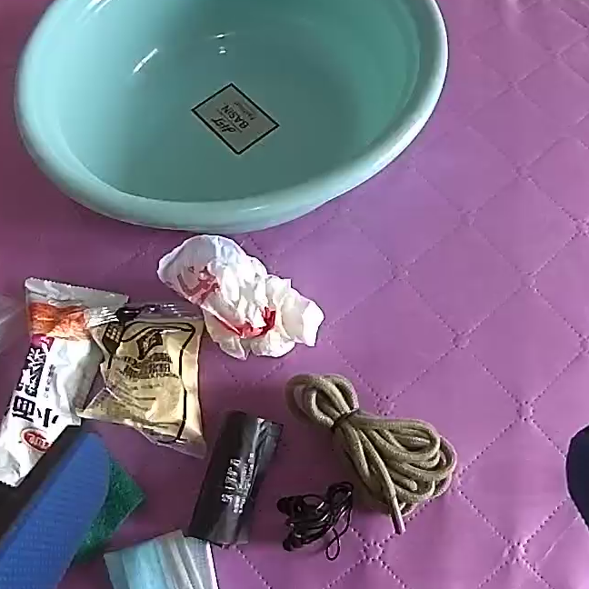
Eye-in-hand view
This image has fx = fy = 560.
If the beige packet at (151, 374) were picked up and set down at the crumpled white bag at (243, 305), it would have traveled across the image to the right.
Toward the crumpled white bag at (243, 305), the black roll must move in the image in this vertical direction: up.
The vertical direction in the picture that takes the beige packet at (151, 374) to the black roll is down.
